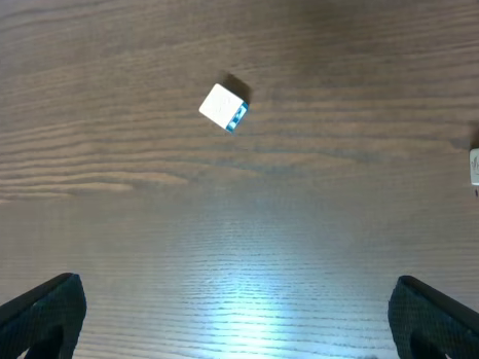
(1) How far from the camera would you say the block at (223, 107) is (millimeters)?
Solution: It's 296 millimeters away.
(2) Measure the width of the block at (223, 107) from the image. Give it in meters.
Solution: Approximately 0.037 meters.
